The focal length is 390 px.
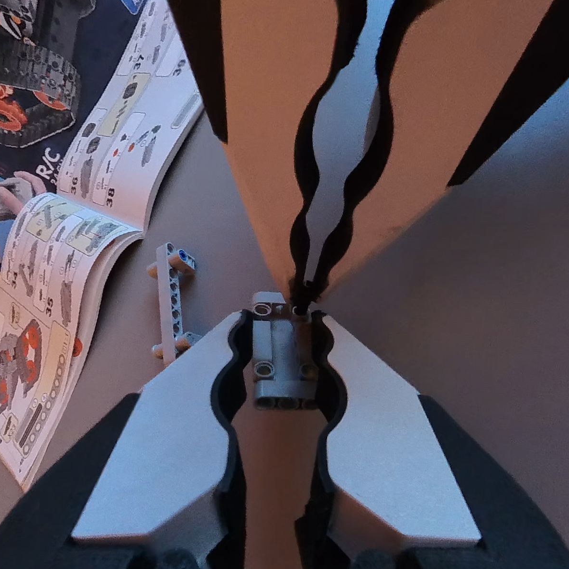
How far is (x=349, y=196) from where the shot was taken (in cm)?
11.8

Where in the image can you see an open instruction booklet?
(49, 314)

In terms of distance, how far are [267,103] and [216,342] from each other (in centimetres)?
6.3

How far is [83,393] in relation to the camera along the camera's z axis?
0.232 m

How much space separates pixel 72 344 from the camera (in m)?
0.237

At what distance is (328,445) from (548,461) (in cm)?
8.6

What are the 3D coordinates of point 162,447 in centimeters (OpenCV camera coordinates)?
(-2.5, 3.4, 7.5)

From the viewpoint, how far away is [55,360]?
24.8cm

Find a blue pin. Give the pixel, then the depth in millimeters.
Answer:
[183, 256], 216 millimeters

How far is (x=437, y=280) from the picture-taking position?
0.501 feet

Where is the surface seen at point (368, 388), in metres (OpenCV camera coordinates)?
(0.021, 0.027, 0.092)

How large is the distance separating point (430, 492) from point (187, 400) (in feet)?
0.185

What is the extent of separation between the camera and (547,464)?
0.369 ft

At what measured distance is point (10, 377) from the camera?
0.275 m

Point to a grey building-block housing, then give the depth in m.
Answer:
(280, 364), 0.139 m

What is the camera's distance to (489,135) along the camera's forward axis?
0.320ft
